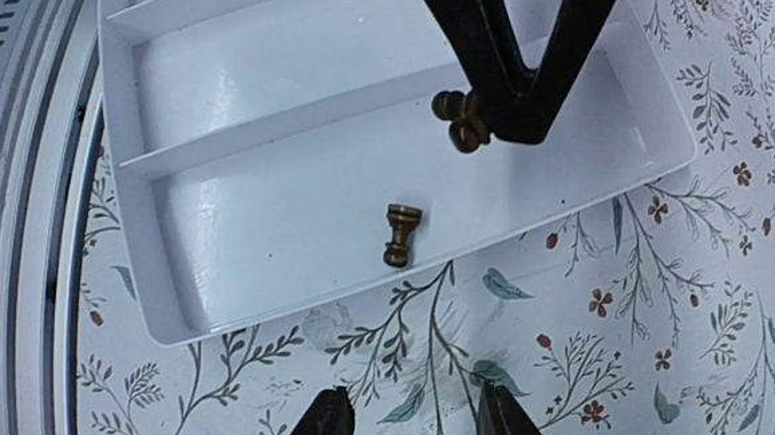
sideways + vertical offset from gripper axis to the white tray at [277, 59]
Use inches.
2.6 left and 1.8 up
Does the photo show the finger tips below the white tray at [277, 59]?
yes
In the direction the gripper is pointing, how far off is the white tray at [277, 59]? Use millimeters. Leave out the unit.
163
